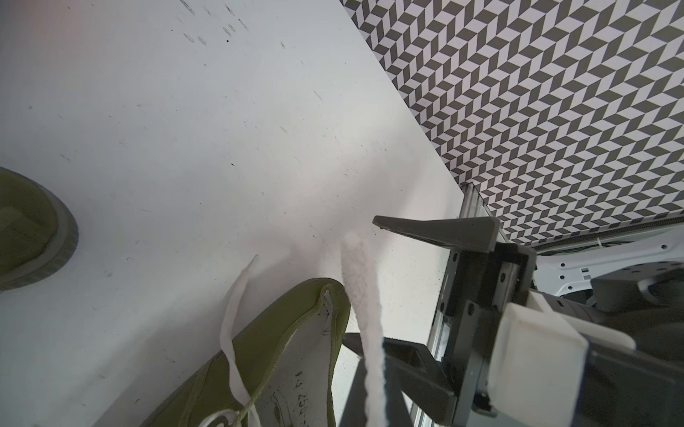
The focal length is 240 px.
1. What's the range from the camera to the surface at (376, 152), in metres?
About 0.456 m
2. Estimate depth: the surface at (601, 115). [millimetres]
About 461 mm
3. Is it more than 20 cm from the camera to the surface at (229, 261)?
Yes
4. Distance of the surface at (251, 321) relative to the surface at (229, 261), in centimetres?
About 6.4 cm
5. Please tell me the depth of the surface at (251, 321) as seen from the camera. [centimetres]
About 24.9 cm
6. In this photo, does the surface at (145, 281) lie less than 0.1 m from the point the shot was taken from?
No
